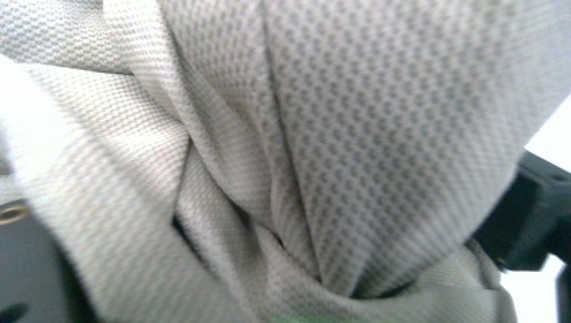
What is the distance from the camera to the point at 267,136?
59mm

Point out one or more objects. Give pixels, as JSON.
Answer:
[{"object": "woven cloth", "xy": [337, 135]}]

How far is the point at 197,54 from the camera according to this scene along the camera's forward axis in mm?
61

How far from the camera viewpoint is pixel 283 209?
6.4 cm
